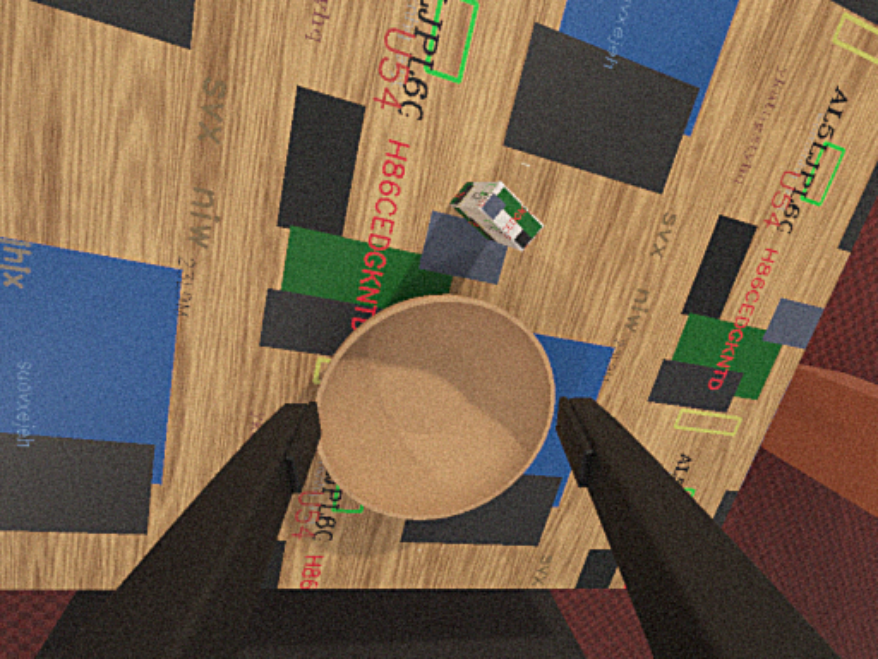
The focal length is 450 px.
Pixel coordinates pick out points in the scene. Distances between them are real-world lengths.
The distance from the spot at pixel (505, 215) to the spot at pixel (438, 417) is 155 mm.
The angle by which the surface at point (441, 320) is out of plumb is 59°.
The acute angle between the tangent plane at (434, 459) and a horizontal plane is 28°.
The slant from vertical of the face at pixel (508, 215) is 90°.
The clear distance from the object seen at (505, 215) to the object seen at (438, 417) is 34 mm.
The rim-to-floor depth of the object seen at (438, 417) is 38 mm.
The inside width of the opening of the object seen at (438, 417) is 145 mm.
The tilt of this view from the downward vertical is 22°.
